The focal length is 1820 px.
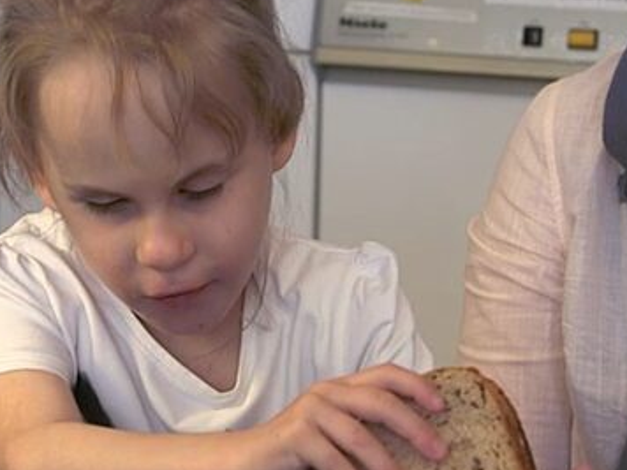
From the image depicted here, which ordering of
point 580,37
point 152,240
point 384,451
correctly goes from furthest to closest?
point 580,37 > point 152,240 > point 384,451

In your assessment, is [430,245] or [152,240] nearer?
[152,240]

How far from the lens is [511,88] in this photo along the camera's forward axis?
213 centimetres

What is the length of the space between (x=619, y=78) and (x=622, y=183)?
77mm

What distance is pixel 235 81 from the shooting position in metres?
1.10

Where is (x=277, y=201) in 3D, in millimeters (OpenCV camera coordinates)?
(-39, -37, 2026)

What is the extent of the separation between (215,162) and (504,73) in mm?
1074

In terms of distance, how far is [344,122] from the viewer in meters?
2.23

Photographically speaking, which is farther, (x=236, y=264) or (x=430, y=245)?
(x=430, y=245)

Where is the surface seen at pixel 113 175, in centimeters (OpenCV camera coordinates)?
(-11, -3, 106)

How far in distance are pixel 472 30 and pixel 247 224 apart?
3.53ft

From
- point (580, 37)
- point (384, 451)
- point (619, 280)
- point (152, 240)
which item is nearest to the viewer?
point (384, 451)

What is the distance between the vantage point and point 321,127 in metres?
2.24

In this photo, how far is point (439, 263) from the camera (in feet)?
7.24

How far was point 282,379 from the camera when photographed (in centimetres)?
123

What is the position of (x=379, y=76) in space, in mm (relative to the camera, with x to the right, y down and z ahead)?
(80, -192, 2205)

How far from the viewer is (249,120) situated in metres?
1.11

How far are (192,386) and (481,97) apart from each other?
1016mm

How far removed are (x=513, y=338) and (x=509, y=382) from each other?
0.03 meters

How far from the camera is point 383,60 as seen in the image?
2176 mm

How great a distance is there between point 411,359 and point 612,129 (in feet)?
0.71

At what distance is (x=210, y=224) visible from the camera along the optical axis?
109cm

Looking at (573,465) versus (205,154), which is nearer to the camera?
(205,154)
